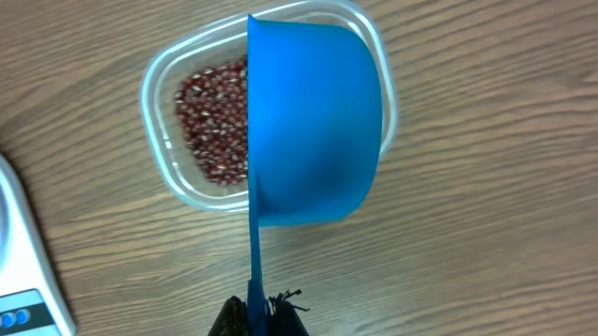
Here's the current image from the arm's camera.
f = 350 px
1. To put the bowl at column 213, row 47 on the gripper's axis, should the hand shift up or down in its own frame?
up
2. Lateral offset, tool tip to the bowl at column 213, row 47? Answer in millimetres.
left 37
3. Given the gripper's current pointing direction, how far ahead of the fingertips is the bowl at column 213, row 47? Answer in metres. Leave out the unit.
0.169
